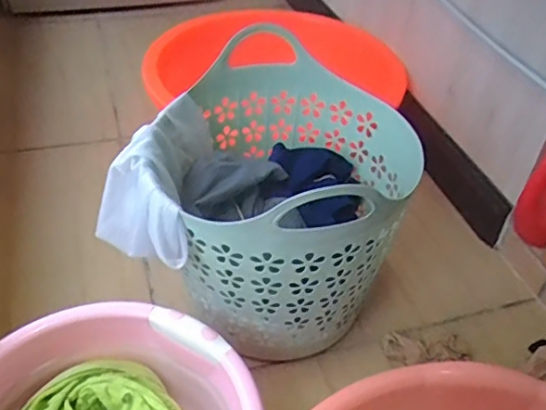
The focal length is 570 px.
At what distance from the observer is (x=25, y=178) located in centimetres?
106.9

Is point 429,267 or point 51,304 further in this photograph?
point 429,267

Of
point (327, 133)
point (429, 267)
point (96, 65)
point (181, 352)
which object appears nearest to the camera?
point (181, 352)

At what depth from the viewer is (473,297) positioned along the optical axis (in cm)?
100.7

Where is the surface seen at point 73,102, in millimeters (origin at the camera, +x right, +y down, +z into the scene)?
(-477, -245, 1361)

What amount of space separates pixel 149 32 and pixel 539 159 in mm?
1164

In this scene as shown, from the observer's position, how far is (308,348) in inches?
31.84

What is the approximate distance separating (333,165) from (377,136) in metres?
0.08

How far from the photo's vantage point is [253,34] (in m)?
0.83

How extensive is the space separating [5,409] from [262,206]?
399 millimetres

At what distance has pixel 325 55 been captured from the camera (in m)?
1.47

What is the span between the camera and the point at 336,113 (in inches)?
35.39

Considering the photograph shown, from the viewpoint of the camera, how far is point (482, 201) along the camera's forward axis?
104.2 centimetres

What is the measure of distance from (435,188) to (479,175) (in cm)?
8.6

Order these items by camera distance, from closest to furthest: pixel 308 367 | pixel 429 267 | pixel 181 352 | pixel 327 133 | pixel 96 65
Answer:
pixel 181 352 → pixel 308 367 → pixel 327 133 → pixel 429 267 → pixel 96 65

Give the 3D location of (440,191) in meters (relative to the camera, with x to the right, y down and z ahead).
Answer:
(0.328, -0.026, 1.111)

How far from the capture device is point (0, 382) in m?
0.64

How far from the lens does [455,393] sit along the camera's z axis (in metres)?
0.62

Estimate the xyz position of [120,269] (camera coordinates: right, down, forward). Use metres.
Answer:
(-0.249, 0.105, 0.931)

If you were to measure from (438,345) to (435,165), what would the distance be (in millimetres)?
433

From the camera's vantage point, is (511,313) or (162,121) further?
(511,313)

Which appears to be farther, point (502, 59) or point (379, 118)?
point (502, 59)

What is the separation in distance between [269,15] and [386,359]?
963 mm
